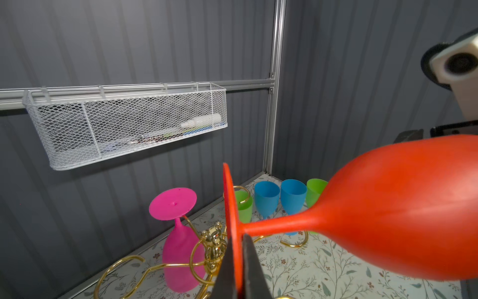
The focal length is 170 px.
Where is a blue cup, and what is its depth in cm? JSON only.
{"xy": [266, 189], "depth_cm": 58.7}
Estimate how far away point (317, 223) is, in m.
0.097
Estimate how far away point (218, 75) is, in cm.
60.2
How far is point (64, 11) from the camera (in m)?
0.320
